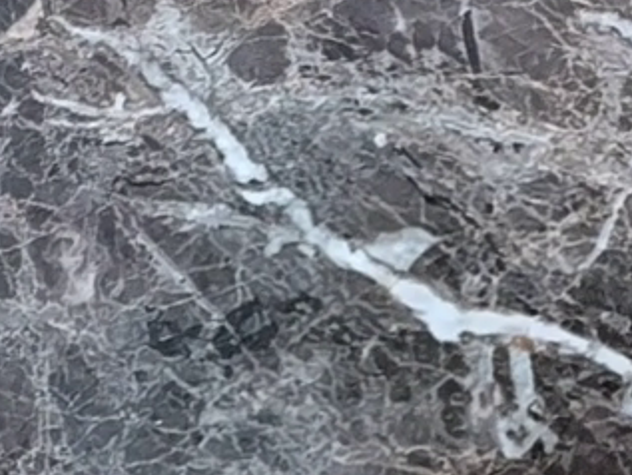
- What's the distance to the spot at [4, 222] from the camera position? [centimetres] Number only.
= 16.9
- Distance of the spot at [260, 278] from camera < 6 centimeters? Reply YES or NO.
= NO
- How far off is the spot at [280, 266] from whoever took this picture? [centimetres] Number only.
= 14.1
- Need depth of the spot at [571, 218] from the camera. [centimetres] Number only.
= 12.5
